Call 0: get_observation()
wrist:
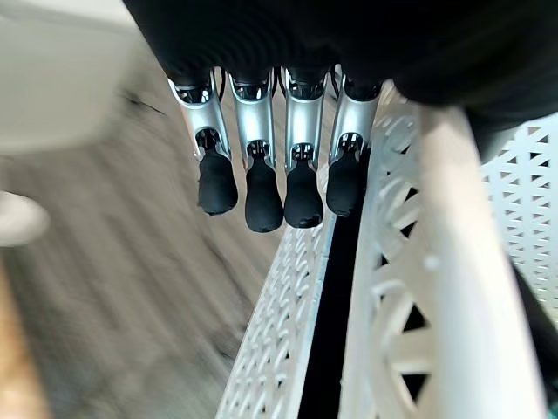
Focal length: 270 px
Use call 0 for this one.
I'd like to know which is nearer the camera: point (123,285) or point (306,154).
point (306,154)

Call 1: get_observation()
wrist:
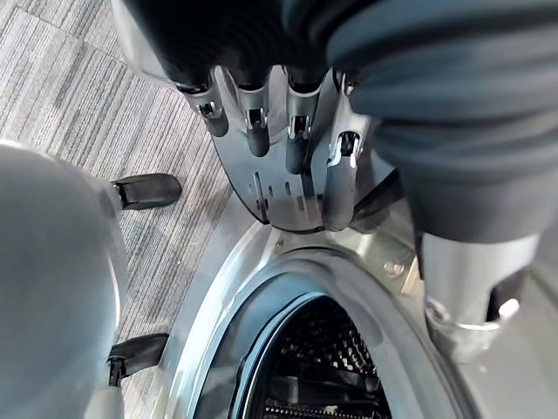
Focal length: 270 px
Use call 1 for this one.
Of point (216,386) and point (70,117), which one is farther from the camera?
point (70,117)

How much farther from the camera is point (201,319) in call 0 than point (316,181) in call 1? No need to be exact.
0.49 m

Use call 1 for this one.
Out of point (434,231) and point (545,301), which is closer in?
point (434,231)

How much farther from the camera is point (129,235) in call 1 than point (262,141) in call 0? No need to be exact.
0.46 m

